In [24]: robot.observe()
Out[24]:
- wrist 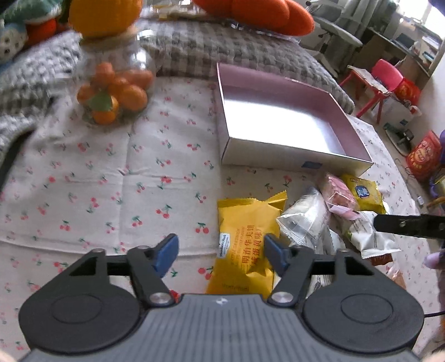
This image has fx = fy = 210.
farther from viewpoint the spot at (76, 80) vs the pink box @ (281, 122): The pink box @ (281, 122)
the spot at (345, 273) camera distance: 66 millimeters
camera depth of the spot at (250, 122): 307 millimeters
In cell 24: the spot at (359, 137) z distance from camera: 298 millimeters
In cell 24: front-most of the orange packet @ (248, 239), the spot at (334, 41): The orange packet @ (248, 239)
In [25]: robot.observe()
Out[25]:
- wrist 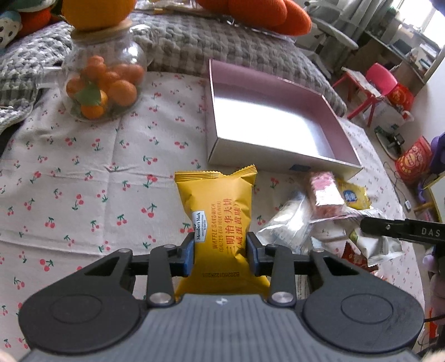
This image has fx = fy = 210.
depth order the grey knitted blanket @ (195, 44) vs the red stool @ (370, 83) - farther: The red stool
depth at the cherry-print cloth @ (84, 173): 198 millimeters
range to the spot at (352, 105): 1401 millimeters
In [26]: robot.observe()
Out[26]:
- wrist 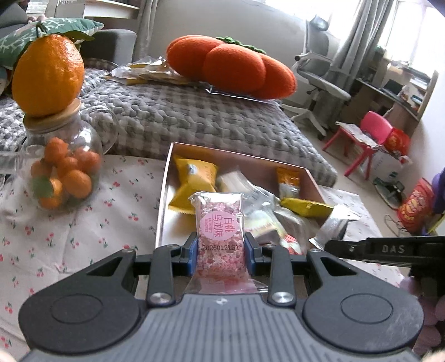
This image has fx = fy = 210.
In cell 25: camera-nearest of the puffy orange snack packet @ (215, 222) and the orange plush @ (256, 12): The puffy orange snack packet
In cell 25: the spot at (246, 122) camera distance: 309 millimeters
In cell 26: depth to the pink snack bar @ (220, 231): 140 millimeters
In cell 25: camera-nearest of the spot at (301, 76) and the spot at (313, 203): The spot at (313, 203)
